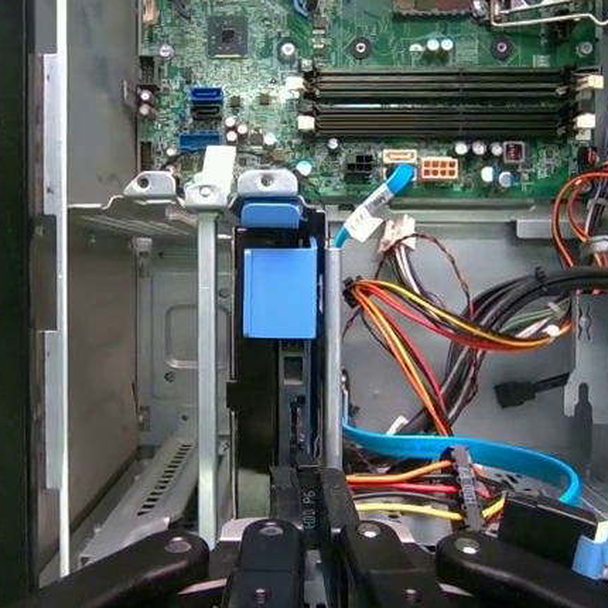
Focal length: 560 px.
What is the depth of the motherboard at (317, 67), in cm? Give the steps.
Actual span: about 23.7 cm
Edge pixels: (140, 67), (593, 67)
Span in the image = 593 - 140 = 453 px
Depth = focal length * actual span / span in the image = 560 * 23.7 / 453 = 29.3 cm
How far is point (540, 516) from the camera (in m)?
0.11
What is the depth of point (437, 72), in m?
0.29
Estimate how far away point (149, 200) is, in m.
0.17
